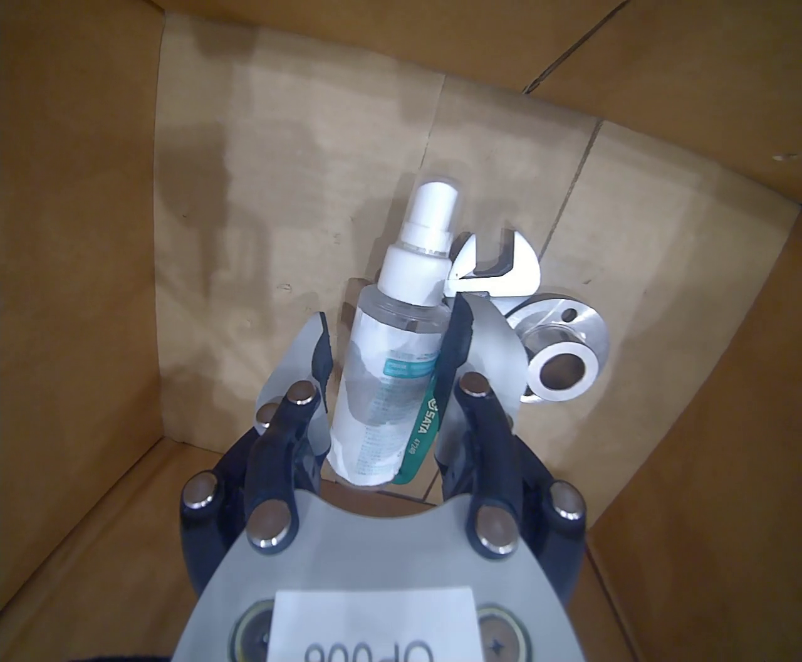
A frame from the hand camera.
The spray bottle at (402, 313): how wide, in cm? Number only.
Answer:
3.4
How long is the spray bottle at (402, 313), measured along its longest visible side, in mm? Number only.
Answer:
130
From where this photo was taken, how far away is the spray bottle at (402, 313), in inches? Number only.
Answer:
4.4
